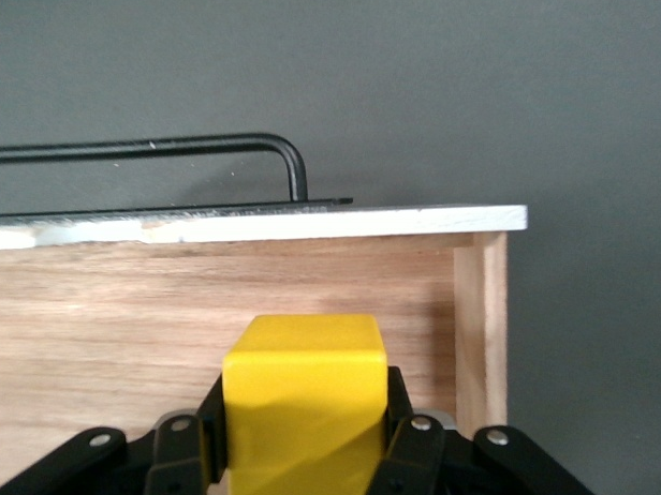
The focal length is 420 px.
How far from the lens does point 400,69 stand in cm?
31.3

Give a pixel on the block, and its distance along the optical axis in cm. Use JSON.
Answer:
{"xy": [305, 402], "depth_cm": 12.1}

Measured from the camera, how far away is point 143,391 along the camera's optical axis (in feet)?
0.740

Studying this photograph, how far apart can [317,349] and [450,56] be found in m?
0.273

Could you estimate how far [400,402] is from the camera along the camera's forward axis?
0.129 m

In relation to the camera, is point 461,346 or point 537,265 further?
point 537,265

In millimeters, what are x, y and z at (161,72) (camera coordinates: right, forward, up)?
(-129, 315, 134)

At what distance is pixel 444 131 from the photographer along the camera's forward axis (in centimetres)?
31.9

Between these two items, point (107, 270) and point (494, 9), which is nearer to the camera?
point (107, 270)

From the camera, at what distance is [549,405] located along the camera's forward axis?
35.1cm

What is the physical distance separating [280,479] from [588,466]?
35.8 centimetres

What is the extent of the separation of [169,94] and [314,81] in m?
0.113

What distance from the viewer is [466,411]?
20.7 centimetres

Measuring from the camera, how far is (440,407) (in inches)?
8.91

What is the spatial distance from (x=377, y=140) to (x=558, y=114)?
14.1 cm

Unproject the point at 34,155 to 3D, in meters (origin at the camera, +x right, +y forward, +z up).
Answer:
(-0.132, 0.183, 0.041)

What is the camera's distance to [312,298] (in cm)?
21.9

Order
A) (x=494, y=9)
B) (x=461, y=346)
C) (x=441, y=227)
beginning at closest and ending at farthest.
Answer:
(x=441, y=227)
(x=461, y=346)
(x=494, y=9)
